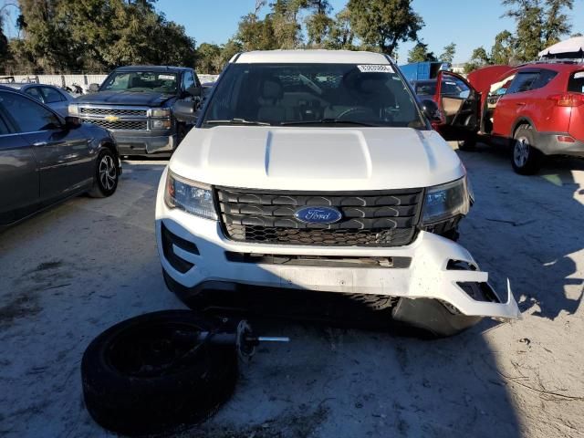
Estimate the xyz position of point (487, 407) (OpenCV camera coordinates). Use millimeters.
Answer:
(1039, 1001, 2436)

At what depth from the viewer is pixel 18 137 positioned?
4.46m

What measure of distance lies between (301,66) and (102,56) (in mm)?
41332

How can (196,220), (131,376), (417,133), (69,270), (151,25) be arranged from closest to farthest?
(131,376)
(196,220)
(417,133)
(69,270)
(151,25)

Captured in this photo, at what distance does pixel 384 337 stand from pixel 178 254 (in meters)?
1.46

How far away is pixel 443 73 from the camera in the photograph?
9.19 metres

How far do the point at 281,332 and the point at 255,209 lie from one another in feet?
3.21

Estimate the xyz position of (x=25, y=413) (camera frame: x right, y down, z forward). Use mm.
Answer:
(-1358, 991, 2334)

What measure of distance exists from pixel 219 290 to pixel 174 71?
333 inches

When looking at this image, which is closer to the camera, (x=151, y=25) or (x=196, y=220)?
(x=196, y=220)

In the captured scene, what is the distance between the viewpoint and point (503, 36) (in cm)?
3694

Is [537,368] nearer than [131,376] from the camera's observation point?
No

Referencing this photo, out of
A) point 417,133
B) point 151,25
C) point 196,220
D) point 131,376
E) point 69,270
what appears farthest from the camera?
point 151,25

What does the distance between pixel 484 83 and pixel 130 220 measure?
11310 mm

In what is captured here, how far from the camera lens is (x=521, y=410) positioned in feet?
7.94

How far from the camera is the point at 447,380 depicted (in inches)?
104

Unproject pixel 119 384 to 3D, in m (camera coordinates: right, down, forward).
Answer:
(-0.80, 0.77, 2.13)

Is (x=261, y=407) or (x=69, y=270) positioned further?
(x=69, y=270)

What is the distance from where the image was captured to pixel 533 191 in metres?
6.93

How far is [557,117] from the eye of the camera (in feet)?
22.9

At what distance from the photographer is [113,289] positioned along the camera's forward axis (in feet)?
12.0

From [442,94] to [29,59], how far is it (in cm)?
4691

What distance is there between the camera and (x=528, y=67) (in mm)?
8344
